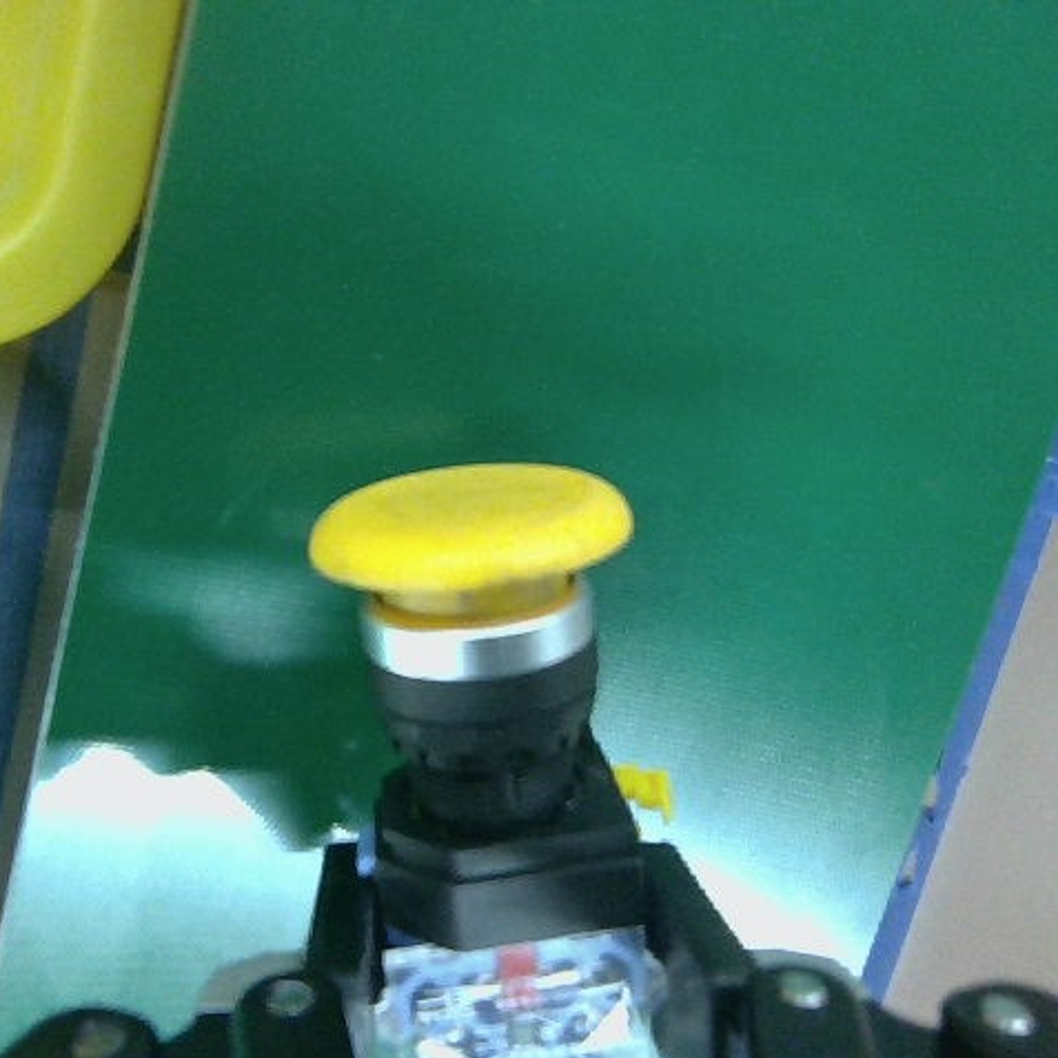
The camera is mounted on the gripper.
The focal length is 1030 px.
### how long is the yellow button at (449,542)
4.0 centimeters

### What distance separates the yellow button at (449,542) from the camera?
12.2 centimeters

